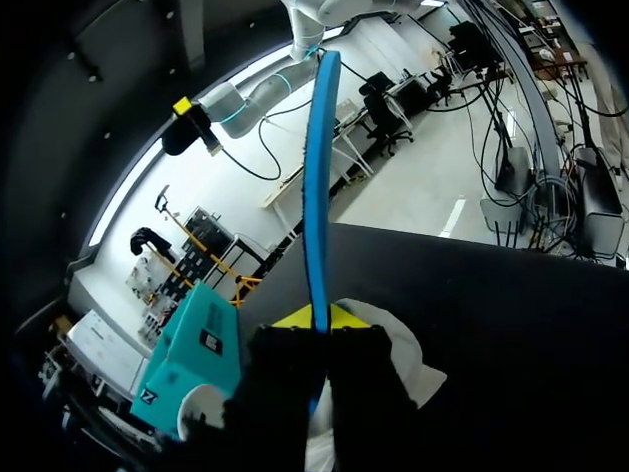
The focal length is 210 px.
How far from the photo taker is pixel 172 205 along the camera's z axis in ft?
8.284

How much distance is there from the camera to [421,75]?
8.845 ft

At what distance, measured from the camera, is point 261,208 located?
9.825 ft

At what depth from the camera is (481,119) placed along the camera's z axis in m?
1.630

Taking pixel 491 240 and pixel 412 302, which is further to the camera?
pixel 491 240

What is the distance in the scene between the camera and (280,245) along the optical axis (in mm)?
3171

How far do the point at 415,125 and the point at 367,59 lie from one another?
184.1cm

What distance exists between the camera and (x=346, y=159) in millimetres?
3279

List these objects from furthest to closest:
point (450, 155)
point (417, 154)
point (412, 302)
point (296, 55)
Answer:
point (417, 154), point (450, 155), point (296, 55), point (412, 302)

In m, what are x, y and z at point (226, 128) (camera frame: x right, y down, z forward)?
(-0.262, -0.316, 0.527)

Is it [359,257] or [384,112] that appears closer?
[359,257]

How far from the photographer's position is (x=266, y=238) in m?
3.085

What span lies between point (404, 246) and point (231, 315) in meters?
0.519

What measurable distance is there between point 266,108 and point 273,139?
260.1 cm

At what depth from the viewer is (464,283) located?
184 millimetres

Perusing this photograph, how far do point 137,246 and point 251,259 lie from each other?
169.0cm

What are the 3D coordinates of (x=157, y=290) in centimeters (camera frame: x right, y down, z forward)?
(-244.4, 86.0, 253.3)

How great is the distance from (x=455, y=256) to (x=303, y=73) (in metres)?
0.741

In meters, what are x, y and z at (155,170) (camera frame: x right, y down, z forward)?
(-2.367, -0.953, 2.361)

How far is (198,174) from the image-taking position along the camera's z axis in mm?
2602

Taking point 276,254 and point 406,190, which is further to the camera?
point 276,254

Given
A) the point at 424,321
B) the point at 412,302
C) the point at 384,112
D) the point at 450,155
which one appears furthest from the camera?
the point at 384,112

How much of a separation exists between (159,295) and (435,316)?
3.555 m
